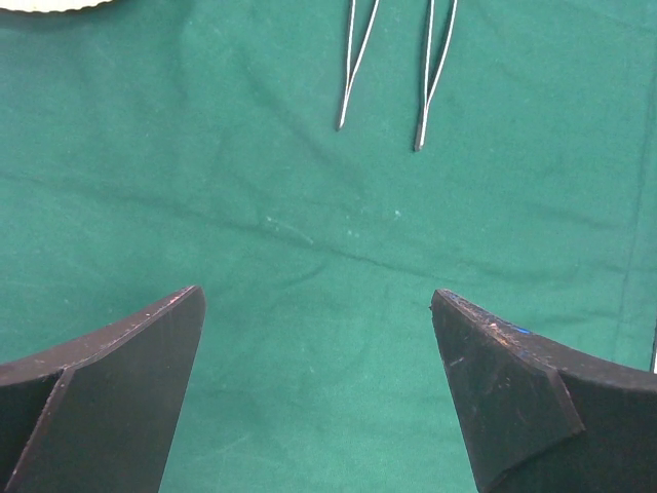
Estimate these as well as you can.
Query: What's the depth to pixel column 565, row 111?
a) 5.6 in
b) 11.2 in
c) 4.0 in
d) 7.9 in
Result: b)
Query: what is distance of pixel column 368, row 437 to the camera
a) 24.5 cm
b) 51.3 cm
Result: a)
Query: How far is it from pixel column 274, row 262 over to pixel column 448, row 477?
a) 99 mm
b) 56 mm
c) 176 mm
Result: c)
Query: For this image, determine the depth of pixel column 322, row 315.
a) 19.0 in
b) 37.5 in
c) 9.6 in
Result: c)
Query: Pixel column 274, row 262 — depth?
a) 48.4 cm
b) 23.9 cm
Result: b)
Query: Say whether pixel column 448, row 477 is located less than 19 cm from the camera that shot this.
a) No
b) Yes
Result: a)
